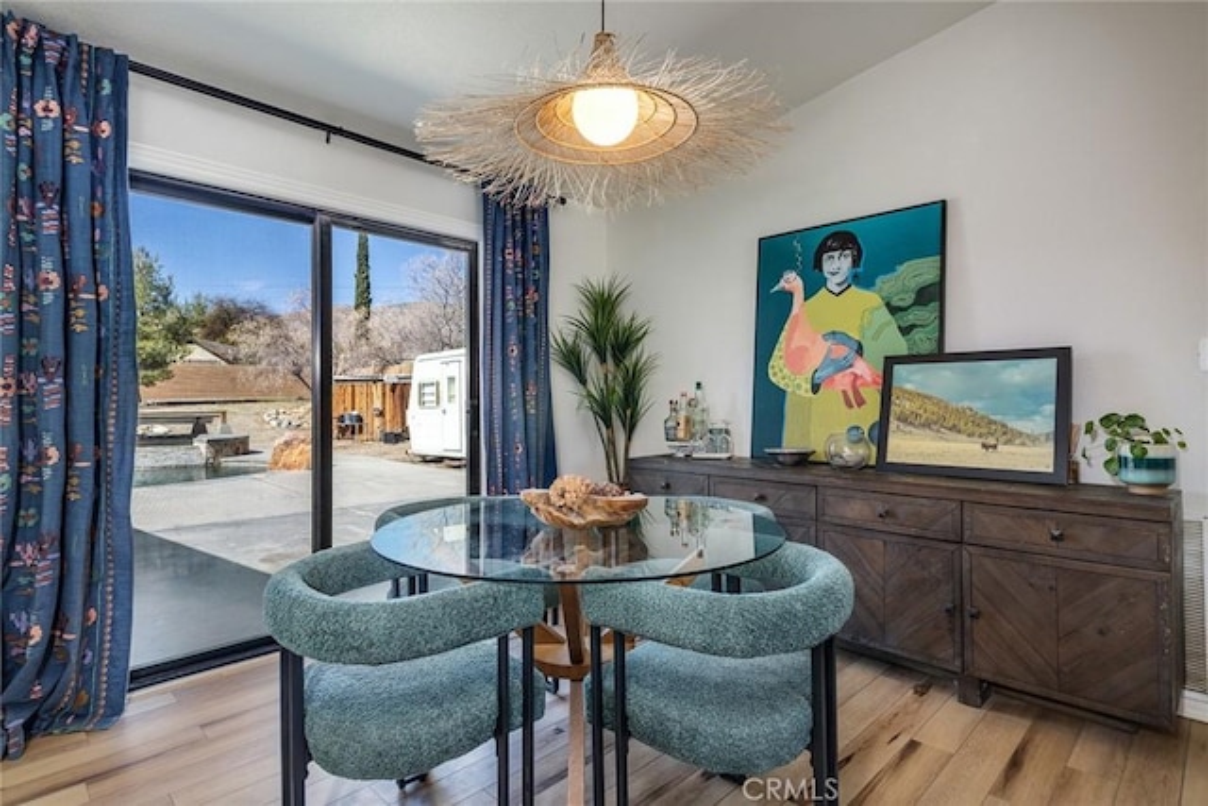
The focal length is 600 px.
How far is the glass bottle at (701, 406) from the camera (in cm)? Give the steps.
Endpoints: (701, 381), (700, 439)
True size ~ 33.4 cm
Size in the image = sqrt((701 - 700)**2 + (439 - 381)**2) = 58 px
Distance from the camera = focal length * true size / size in the image = 600 * 33.4 / 58 = 345.5 cm
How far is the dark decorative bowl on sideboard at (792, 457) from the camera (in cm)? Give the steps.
Endpoints: (764, 451), (813, 453)
True size ~ 23.5 cm
Size in the image = sqrt((813 - 764)**2 + (453 - 451)**2) = 49 px
Distance from the camera = focal length * true size / size in the image = 600 * 23.5 / 49 = 287.8 cm
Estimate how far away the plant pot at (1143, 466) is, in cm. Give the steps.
Endpoints: (1117, 468), (1177, 468)
True size ~ 19.7 cm
Size in the image = 1177 - 1117 = 60 px
Distance from the camera = focal length * true size / size in the image = 600 * 19.7 / 60 = 197.0 cm
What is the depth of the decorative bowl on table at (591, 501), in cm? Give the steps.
Endpoints: (522, 501), (647, 501)
True size ~ 37.6 cm
Size in the image = 647 - 522 = 125 px
Distance from the camera = focal length * true size / size in the image = 600 * 37.6 / 125 = 180.5 cm
